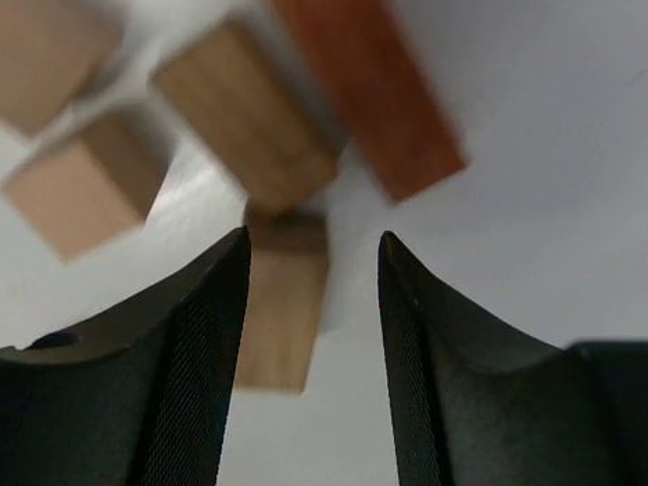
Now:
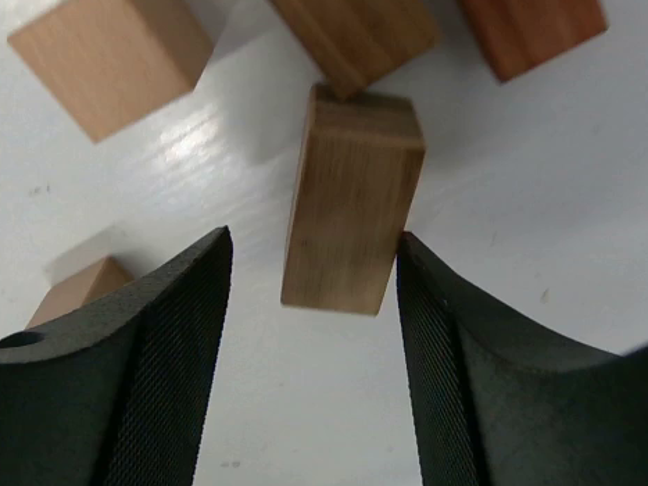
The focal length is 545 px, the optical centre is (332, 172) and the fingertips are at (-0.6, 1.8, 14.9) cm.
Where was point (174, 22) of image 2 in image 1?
[130, 167]
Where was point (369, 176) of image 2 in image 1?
[288, 282]
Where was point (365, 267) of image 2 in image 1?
[290, 351]
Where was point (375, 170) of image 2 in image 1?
[293, 275]
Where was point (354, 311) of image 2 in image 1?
[282, 388]
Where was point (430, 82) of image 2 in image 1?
[338, 204]
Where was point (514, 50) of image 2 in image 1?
[399, 181]
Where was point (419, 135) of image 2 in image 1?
[326, 249]
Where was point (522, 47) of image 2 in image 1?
[405, 179]
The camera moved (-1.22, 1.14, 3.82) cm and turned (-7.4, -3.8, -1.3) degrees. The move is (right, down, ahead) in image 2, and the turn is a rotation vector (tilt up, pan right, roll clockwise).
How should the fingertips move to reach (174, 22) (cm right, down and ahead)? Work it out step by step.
Match in image 1: (130, 167)
Lens distortion: small
Corrected for the turn = (130, 167) rotated by (7.4, 3.8, 1.3) degrees = (169, 93)
Shift in y = 93 − 22 = 71 px
Pixels from centre = 93 − 172 = -79 px
Depth = (focal length × move down − pixels from centre × move ahead) / shift = (545 × 1.14 − (-79) × 3.82) / 71 = (621.3 − (-301.78)) / 71 = 923.08 / 71 = 13.0 cm
Right of the camera = (x − centre x) × depth / focal length = (174 − 332) × 13.0 / 545 = -3.8 cm
Down from the camera = (y − centre y) × depth / focal length = (22 − 172) × 13.0 / 545 = -3.6 cm
Offset = (right, down, depth) − fingertips = (-3.8, -3.6, 13.0) − (-0.6, 1.8, 14.9) = (-3.2, -5.4, -1.9) cm
Between the fingers? no
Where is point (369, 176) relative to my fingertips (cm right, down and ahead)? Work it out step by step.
Match in image 1: (288, 282)
Lens distortion: small
Corrected for the turn = (288, 282) rotated by (7.4, 3.8, 1.3) degrees = (323, 209)
Shift in x = 323 − 369 = -46 px
Pixels from centre = 323 − 332 = -9 px
Depth = (focal length × move right − pixels from centre × move ahead) / shift = (545 × (-1.22) − (-9) × 3.82) / (-46) = (-664.9 − (-34.38)) / (-46) = -630.52 / (-46) = 13.7 cm
Right of the camera = (x − centre x) × depth / focal length = (369 − 332) × 13.7 / 545 = 0.9 cm
Down from the camera = (y − centre y) × depth / focal length = (176 − 172) × 13.7 / 545 = 0.1 cm
Offset = (right, down, depth) − fingertips = (0.9, 0.1, 13.7) − (-0.6, 1.8, 14.9) = (1.5, -1.7, -1.2) cm
Between the fingers? no
